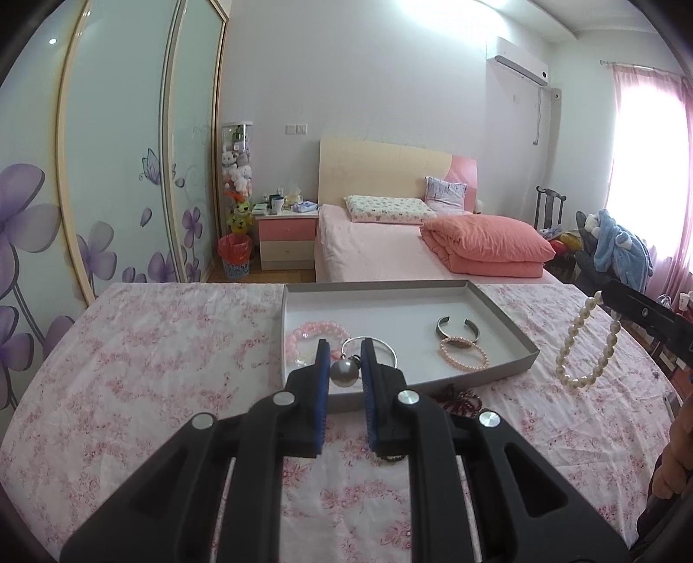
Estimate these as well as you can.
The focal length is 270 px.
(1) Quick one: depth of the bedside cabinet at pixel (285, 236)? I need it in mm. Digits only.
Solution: 1947
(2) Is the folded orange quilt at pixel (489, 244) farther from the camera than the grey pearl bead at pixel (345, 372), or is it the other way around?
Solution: folded orange quilt
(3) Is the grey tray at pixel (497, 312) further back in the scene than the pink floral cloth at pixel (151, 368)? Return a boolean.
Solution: True
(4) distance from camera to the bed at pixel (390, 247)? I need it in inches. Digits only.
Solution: 58.3
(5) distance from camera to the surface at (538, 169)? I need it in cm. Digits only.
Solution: 230.6
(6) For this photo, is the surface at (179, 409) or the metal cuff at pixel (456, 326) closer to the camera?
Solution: surface at (179, 409)
